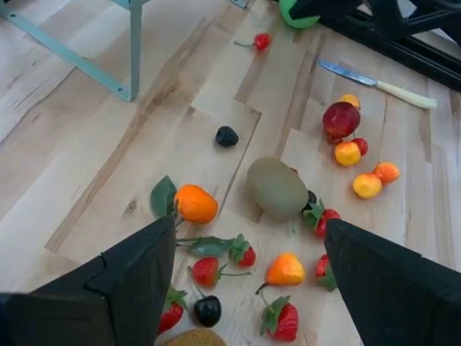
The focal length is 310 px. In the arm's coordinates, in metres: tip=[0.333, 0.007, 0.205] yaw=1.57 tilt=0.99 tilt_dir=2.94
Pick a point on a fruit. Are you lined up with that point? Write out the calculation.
Fruit: pixel (279, 187)
Going straight down, the gripper lands at: (173, 321)
Error right in the image ≈ 0.092 m
Error up in the image ≈ 0.126 m
Image right, in the arm's axes = (cos(yaw), sin(yaw)) = (cos(1.57), sin(1.57)) = (0.001, 1.000)
Image up, in the arm's axes = (-sin(yaw), cos(yaw)) = (-1.000, 0.001)
Move = error right * image right + error up * image up = 0.092 * (0.001, 1.000) + 0.126 * (-1.000, 0.001) = (-0.126, 0.092) m
Target = tip + move = (0.333, 0.007) + (-0.126, 0.092) = (0.207, 0.099) m
Length of the move = sqrt((-0.126)^2 + 0.092^2) = 0.156 m
Lined up (within 0.02 m)? 0.156 >= 0.02, so no
